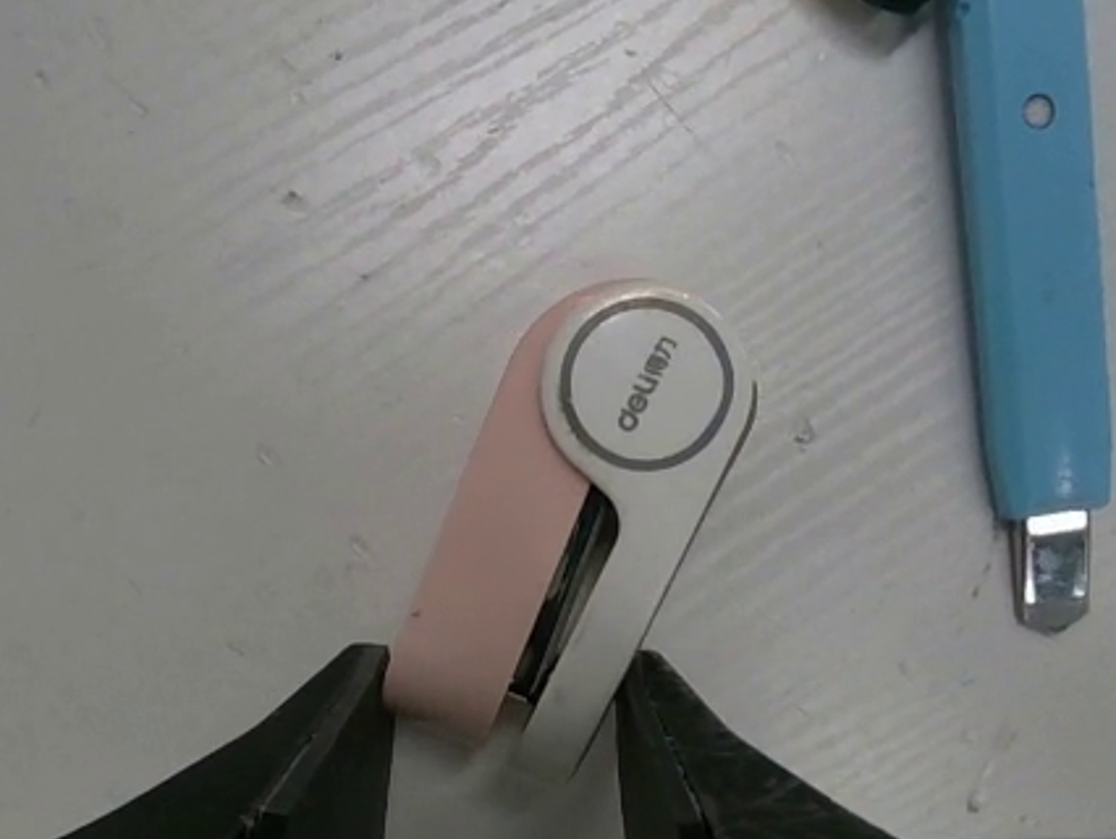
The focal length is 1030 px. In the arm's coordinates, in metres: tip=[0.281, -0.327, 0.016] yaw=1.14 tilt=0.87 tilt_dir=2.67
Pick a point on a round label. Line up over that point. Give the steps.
Round label: at (645, 370)
Where the gripper would land: (504, 669)
Gap right in the image ≈ 0.017 m
Gap up in the image ≈ 0.040 m
Image right, in the arm's axes = (cos(yaw), sin(yaw)) = (cos(1.14), sin(1.14)) = (0.418, 0.909)
Image up, in the arm's axes = (-sin(yaw), cos(yaw)) = (-0.909, 0.418)
Move = gap right × image right + gap up × image up = 0.017 × (0.418, 0.909) + 0.040 × (-0.909, 0.418) = (-0.029, 0.032) m
New position = tip + move = (0.281, -0.327) + (-0.029, 0.032) = (0.252, -0.295) m
Distance to move = √((-0.029)² + 0.032²) = 0.043 m
Lined up to begin with (within 0.02 m)? 0.043 ≥ 0.02, so no
